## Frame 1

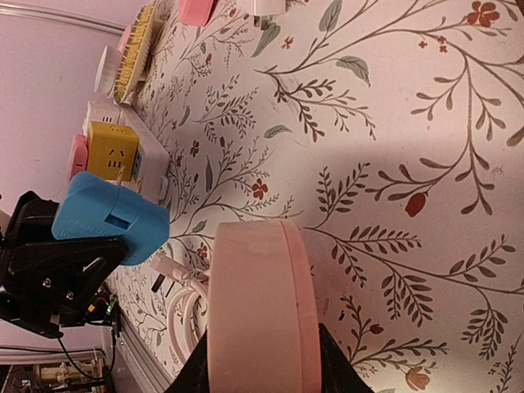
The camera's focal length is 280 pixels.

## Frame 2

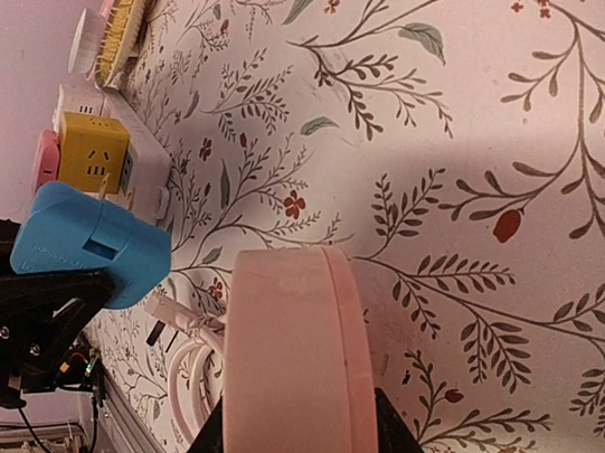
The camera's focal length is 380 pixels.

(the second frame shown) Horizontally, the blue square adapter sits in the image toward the left.
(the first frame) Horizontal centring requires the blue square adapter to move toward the right.
